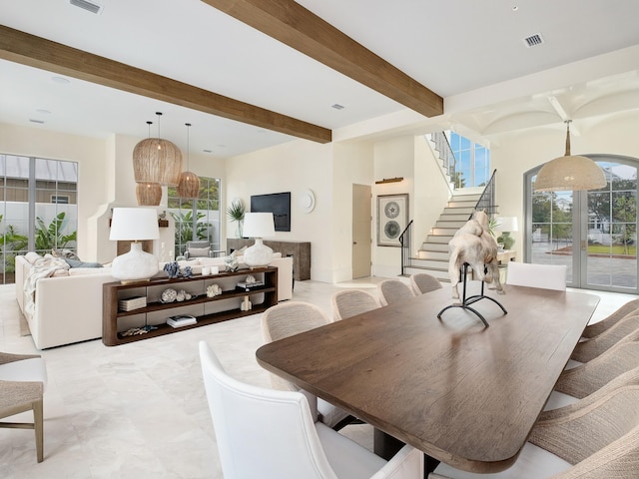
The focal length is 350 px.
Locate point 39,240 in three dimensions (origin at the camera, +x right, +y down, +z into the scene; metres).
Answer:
(-5.75, 0.03, 7.15)

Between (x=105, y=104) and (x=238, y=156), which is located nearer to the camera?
(x=105, y=104)

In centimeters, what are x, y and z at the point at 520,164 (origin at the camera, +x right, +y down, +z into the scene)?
(439, -164, 759)

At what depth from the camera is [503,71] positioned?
4.38 metres

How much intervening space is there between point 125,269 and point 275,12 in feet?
9.06

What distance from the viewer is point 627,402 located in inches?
38.3

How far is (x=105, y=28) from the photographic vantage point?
3.39 meters

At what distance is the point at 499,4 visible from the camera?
3.04m

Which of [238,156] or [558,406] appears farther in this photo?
[238,156]

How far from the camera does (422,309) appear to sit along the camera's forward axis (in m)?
2.11

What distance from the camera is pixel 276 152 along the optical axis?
8.53 metres

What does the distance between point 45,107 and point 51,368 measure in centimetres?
498

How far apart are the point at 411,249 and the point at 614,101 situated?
4157mm

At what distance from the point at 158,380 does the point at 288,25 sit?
3.08 meters

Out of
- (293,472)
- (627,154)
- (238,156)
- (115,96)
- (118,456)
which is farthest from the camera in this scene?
(238,156)

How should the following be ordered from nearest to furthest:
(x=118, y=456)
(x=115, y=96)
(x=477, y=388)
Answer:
(x=477, y=388), (x=118, y=456), (x=115, y=96)

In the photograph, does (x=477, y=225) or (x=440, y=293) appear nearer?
(x=477, y=225)

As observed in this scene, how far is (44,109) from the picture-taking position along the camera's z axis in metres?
5.91

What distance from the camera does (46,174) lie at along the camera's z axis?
725cm

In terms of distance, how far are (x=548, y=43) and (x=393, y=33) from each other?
1.69 metres

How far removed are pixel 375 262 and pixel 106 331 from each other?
5.95 metres

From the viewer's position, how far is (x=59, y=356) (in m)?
3.17

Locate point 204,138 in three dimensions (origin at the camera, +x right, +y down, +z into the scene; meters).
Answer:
(-2.60, -2.28, 7.85)
